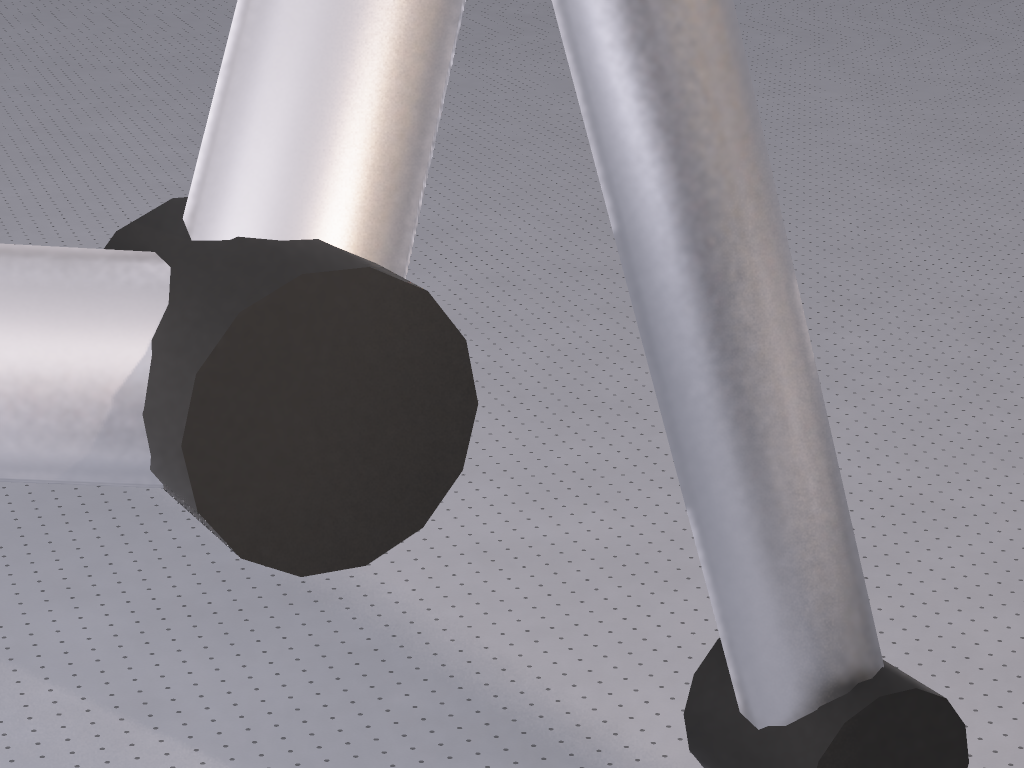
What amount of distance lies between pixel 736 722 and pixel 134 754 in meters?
0.293

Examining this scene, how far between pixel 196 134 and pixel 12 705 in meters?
1.069

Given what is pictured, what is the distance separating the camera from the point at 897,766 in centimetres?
58.1

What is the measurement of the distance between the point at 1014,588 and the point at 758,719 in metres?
0.418

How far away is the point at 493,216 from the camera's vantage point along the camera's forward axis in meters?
1.606

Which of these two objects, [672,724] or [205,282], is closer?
[205,282]

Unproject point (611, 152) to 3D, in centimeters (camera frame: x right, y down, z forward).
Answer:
(2.3, -5.3, 51.3)

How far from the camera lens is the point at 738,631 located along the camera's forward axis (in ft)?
1.878

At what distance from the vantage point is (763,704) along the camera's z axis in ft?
1.907

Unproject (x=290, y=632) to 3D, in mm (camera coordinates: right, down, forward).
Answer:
(-90, 102, 913)

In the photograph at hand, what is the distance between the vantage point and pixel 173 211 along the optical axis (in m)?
0.395

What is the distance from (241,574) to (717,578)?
0.437 meters

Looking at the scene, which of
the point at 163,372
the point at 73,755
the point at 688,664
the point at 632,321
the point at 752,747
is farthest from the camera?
the point at 632,321

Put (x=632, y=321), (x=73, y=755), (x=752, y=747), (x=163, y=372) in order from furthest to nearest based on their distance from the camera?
(x=632, y=321)
(x=73, y=755)
(x=752, y=747)
(x=163, y=372)

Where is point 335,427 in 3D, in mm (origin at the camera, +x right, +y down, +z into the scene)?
(-29, 7, 364)

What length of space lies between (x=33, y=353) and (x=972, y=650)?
2.033 feet

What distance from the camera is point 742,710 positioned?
1.944ft

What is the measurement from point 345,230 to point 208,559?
62.4 centimetres

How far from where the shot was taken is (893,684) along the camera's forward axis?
1.895 ft

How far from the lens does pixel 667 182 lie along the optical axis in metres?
0.510

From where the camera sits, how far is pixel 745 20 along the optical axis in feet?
8.294

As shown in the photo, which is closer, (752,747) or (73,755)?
(752,747)

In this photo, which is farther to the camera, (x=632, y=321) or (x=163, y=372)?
(x=632, y=321)
